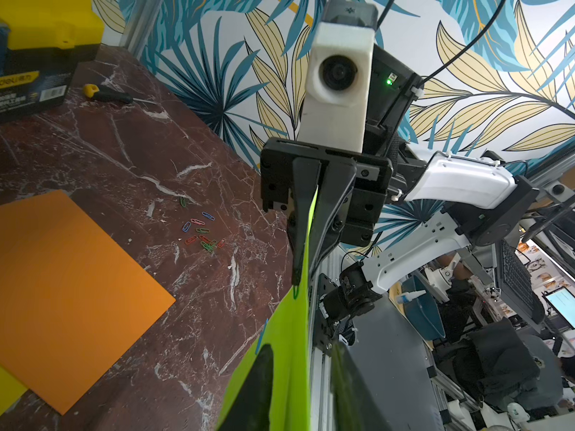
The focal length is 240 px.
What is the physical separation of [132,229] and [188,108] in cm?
43.8

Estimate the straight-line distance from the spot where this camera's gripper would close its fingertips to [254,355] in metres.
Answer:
0.038

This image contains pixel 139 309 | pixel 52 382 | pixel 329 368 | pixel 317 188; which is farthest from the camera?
pixel 329 368

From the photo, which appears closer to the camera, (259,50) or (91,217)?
(91,217)

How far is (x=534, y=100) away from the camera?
56.0 cm

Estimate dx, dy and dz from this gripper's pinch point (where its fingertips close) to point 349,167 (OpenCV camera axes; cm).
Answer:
(3.8, -8.2, 7.2)

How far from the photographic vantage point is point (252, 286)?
19.03 inches

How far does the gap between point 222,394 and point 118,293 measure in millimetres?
186

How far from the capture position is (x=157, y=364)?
12.22 inches

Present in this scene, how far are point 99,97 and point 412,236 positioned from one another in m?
0.650

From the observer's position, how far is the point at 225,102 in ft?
2.345

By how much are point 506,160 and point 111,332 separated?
3.048ft

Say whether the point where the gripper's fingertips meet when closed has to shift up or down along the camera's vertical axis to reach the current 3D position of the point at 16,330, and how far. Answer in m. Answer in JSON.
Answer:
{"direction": "down", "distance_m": 0.055}

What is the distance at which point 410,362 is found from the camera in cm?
71.8

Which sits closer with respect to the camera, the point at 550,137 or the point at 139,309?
the point at 139,309

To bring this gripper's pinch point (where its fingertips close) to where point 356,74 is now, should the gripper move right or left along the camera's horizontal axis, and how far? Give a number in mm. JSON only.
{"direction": "right", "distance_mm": 31}

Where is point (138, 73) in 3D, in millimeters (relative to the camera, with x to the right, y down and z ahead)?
(-374, -338, 636)

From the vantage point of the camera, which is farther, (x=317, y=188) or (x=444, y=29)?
(x=444, y=29)

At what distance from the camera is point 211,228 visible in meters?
0.500

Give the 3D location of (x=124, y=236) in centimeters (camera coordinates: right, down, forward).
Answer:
(-23.9, 2.9, 37.3)

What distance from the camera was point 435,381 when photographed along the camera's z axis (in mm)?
748

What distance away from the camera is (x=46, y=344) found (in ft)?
0.851

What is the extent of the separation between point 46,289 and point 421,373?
0.894 metres

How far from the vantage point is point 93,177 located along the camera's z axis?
0.394m

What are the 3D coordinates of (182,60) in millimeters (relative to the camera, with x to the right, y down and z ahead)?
(-288, -402, 686)

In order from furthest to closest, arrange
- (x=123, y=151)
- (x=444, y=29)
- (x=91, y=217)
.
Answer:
(x=444, y=29), (x=123, y=151), (x=91, y=217)

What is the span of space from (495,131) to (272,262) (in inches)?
26.34
